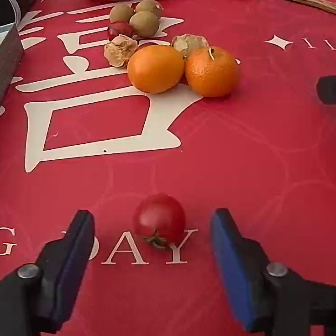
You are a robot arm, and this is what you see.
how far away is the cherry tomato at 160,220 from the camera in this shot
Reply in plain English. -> It's roughly 0.110 m from the lens.
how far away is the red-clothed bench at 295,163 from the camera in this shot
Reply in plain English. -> It's roughly 0.142 m from the lens.
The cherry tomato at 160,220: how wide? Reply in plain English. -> 0.022 m wide.
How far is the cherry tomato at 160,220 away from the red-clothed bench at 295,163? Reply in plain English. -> Close to 0.086 m.
